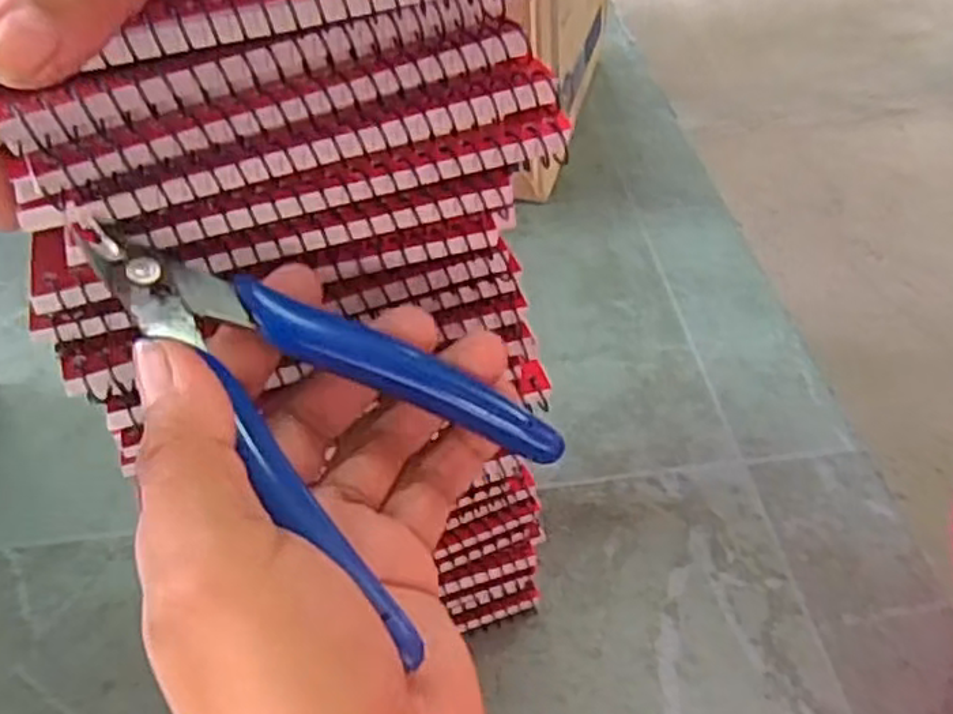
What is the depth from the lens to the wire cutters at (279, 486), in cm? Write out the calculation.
Edges: (72, 226), (411, 671)
Real span parallel to the image plane ≈ 13.2 cm
Span in the image = sqrt((411 - 72)^2 + (671 - 226)^2) = 559 px
Focal length ≈ 870 px
Distance from the camera = focal length * real span / span in the image = 870 * 13.2 / 559 = 20.5 cm
